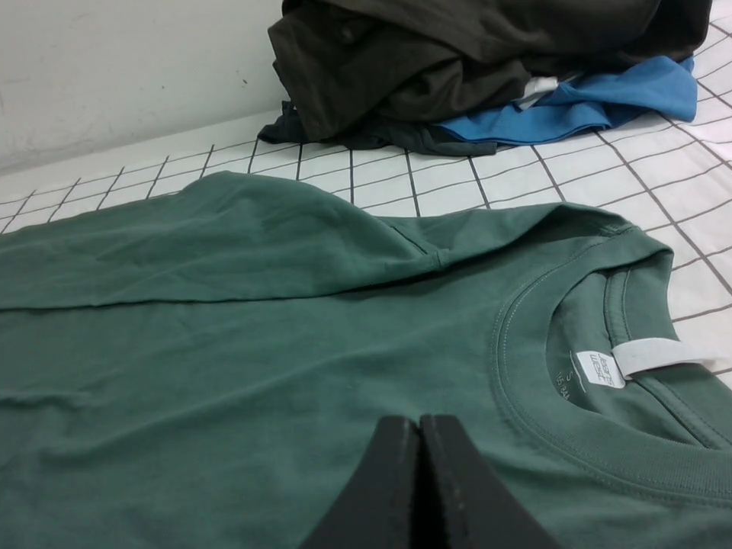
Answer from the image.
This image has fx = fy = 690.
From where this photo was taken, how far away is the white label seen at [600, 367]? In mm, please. approx. 323 millimeters
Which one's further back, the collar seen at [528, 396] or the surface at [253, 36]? the surface at [253, 36]
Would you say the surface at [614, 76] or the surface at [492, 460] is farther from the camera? the surface at [614, 76]
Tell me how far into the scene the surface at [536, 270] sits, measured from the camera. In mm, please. approx. 398 millimeters
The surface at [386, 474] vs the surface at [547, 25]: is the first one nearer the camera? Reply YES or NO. YES
